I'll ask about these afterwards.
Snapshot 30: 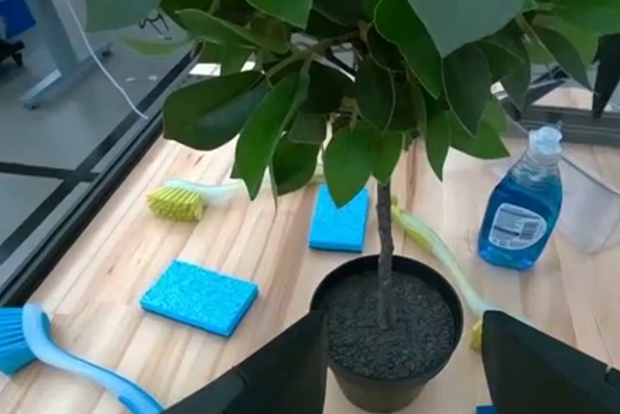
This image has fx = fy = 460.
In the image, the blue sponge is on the left.
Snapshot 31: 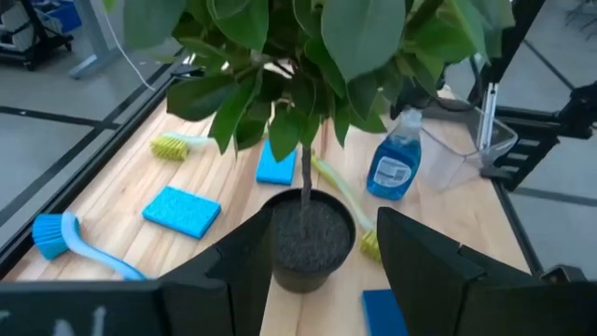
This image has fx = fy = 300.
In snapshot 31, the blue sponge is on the left.
